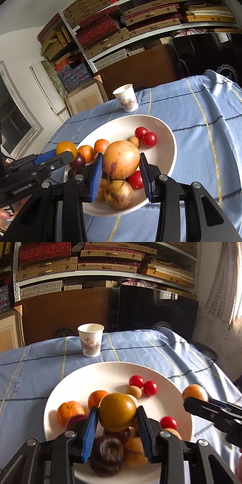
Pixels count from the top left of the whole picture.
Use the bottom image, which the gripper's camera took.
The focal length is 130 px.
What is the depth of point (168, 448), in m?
0.06
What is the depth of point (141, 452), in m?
0.14
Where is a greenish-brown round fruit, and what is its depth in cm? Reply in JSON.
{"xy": [117, 411], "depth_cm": 10.7}
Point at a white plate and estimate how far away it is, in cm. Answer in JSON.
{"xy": [81, 384], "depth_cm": 26.0}
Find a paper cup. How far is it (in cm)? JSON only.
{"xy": [90, 340], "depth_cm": 32.9}
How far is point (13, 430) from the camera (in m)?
0.17
